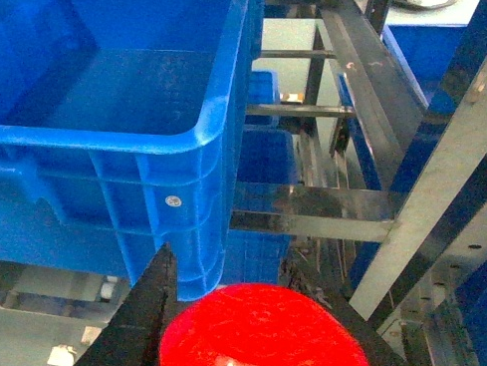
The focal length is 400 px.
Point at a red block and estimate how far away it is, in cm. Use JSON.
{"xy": [260, 342], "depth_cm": 6.2}
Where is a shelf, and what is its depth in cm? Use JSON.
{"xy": [424, 178], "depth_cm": 33.1}
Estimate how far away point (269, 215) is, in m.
0.397
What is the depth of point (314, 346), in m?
0.062
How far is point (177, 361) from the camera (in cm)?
6.3
